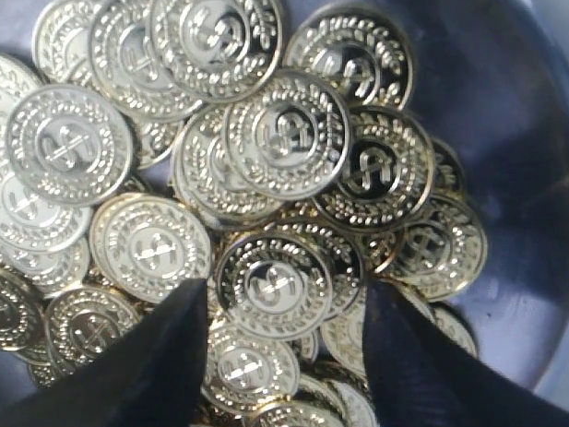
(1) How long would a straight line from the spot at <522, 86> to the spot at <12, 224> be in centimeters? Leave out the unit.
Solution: 14.4
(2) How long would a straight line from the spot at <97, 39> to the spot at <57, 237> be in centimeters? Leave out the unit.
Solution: 5.9
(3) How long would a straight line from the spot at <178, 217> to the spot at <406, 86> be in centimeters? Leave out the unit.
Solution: 7.1
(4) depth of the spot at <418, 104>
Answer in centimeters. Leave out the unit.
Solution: 11.4
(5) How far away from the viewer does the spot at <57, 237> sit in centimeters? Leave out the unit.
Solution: 13.6
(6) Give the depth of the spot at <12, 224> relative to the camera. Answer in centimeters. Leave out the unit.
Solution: 13.6
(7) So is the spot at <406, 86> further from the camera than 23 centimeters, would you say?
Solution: no
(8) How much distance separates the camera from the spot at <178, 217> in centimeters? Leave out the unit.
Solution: 13.0
